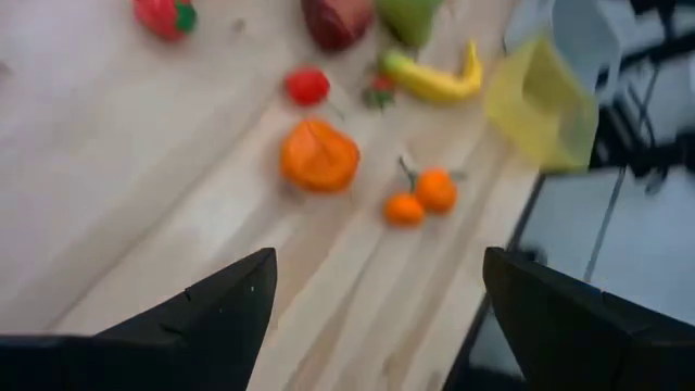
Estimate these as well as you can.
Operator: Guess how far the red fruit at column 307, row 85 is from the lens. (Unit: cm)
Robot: It's 34cm away.
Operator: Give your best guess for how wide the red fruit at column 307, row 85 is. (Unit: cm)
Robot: I'd put it at 4cm.
